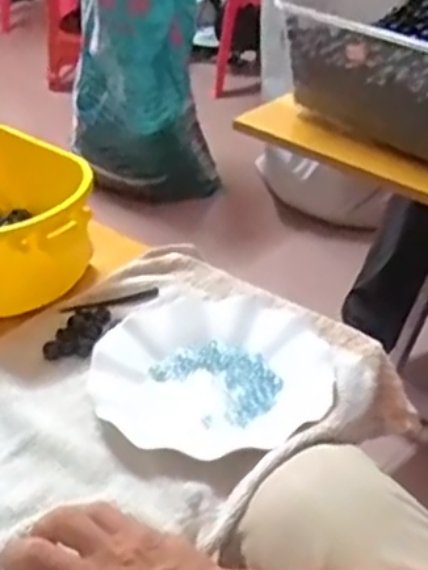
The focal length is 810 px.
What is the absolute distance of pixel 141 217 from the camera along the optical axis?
1878mm

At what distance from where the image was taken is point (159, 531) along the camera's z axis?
0.515 meters

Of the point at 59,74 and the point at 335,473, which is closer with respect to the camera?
the point at 335,473

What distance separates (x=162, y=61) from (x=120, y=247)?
907 millimetres

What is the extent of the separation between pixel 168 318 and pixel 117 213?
46.66 inches

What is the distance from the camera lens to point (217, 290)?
0.747m

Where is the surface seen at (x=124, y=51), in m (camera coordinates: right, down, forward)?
(-0.173, -0.444, 1.568)

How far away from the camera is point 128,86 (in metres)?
1.595

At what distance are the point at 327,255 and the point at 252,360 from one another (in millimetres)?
1056

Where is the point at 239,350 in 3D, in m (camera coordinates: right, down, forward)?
(0.021, 0.054, 0.664)

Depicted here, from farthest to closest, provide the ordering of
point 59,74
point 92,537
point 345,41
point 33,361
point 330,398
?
point 59,74 → point 345,41 → point 33,361 → point 330,398 → point 92,537

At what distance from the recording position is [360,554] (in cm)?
48.1

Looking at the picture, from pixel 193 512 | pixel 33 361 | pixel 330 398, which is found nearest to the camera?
pixel 193 512

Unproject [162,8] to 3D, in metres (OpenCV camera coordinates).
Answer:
(-0.094, -0.488, 1.466)

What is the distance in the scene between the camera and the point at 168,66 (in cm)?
164.2

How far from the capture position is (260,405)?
60.7 cm

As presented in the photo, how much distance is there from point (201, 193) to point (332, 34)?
0.934m

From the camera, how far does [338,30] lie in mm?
964

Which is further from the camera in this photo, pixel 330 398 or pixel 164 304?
pixel 164 304

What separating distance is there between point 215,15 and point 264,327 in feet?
6.629

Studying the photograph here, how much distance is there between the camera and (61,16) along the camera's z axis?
2.314 meters

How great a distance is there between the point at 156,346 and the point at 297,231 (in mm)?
1145
